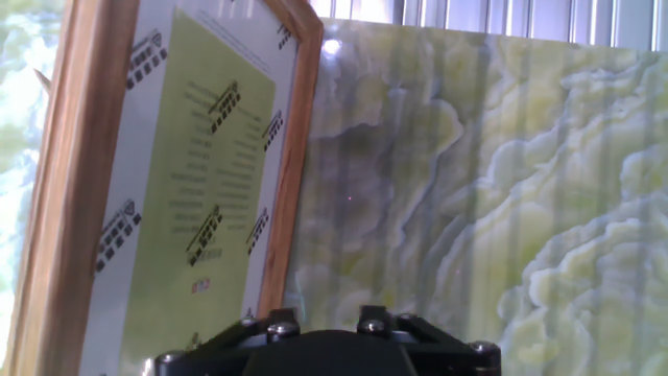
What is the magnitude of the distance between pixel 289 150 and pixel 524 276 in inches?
9.31

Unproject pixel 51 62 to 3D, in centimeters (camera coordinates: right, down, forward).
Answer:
(-25.3, -10.8, 42.0)

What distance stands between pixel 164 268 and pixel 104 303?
4.4cm

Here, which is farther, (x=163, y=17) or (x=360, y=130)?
(x=360, y=130)

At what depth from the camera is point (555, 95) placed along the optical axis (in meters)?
0.431

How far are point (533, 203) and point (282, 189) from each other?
22.6 cm

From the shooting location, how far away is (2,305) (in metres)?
0.413

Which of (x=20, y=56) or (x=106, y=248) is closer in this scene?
(x=106, y=248)

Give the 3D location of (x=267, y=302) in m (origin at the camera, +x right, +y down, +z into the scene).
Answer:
(-0.058, 0.099, 0.395)

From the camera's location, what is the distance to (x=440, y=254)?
16.63 inches

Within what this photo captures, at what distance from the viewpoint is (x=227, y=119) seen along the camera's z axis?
0.969ft

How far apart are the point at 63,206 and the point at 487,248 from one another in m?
0.347

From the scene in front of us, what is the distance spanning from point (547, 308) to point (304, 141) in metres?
0.263

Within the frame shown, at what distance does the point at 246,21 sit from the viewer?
0.994 feet

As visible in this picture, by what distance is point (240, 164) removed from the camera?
32.3 cm

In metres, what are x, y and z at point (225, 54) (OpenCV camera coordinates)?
(-0.067, -0.077, 0.283)

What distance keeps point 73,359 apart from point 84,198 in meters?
0.065

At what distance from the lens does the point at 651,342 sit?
423 mm

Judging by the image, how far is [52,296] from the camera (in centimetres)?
17.2

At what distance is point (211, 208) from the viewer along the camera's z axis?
29.1cm
